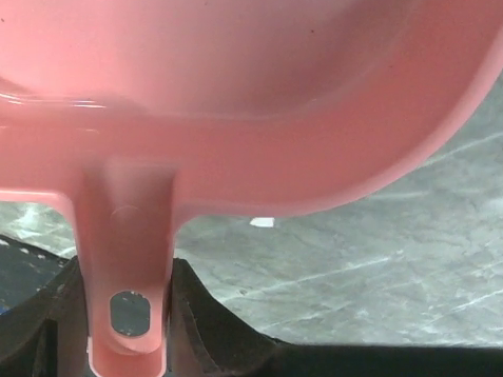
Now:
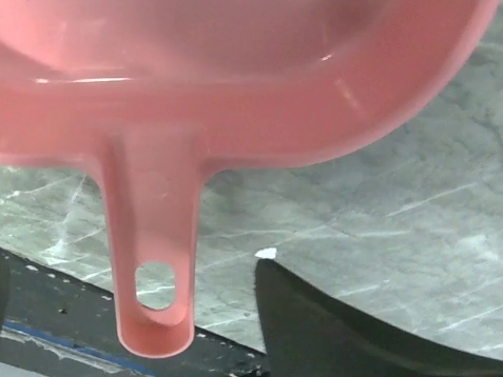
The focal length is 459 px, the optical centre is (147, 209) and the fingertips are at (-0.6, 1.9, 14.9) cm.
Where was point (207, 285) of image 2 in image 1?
[197, 260]
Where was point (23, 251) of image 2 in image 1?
out of view
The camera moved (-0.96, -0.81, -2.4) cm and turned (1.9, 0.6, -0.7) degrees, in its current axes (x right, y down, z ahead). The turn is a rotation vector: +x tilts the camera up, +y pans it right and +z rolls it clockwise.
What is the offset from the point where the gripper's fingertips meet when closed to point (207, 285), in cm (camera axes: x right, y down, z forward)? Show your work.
In image 1: (197, 260)
Lens distortion: small
With the camera's turn undone = (197, 260) rotated by (-1.9, -0.6, 0.7) degrees = (192, 276)
Disparity in x = 192 − 207 = -15 px
Pixels from centre = 192 − 147 = 45 px
Depth = (focal length × move right − pixels from centre × move ahead) ÷ disparity = (459 × (-0.96) − 45 × (-2.4)) ÷ (-15) = (-440.64 − (-108)) ÷ (-15) = -332.64 ÷ (-15) = 22.2 cm
Right of the camera = (x − centre x) × depth ÷ focal length = (207 − 147) × 22.2 ÷ 459 = 2.9 cm
Down from the camera = (y − centre y) × depth ÷ focal length = (285 − 209) × 22.2 ÷ 459 = 3.7 cm
Offset = (right, down, depth) − fingertips = (2.9, 3.7, 22.2) − (-0.6, 1.9, 14.9) = (3.5, 1.8, 7.3) cm
Between the fingers? no
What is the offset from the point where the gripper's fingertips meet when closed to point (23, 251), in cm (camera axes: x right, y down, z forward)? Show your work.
In image 1: out of view, so can't triangulate
Depth by eye ≈ 21.1 cm
Right of the camera = (x − centre x) × depth ÷ focal length = (23 − 147) × 21.1 ÷ 459 = -5.7 cm
Down from the camera = (y − centre y) × depth ÷ focal length = (251 − 209) × 21.1 ÷ 459 = 1.9 cm
Offset = (right, down, depth) − fingertips = (-5.7, 1.9, 21.1) − (-0.6, 1.9, 14.9) = (-5.1, 0.0, 6.2) cm
Between the fingers? no
